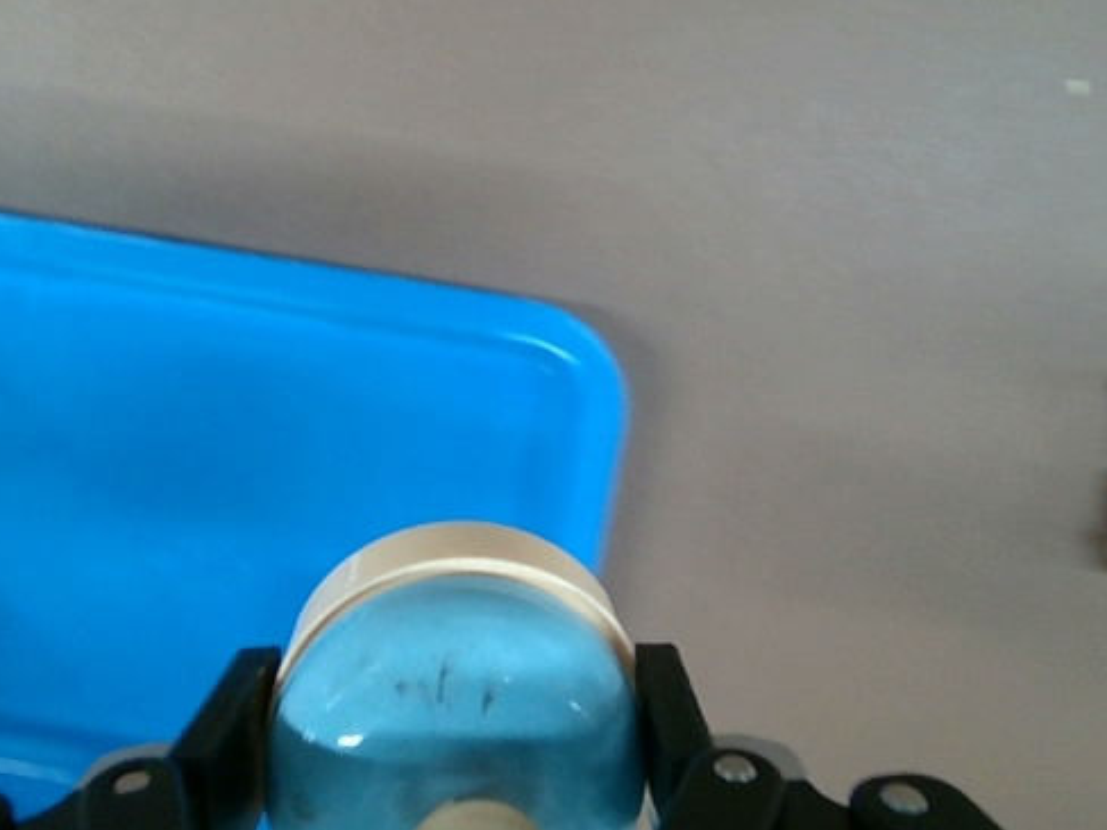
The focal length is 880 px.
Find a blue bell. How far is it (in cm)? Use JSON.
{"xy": [457, 733], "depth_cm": 12.0}
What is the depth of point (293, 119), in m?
0.31
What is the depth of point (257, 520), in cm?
34.2
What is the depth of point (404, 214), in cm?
31.8
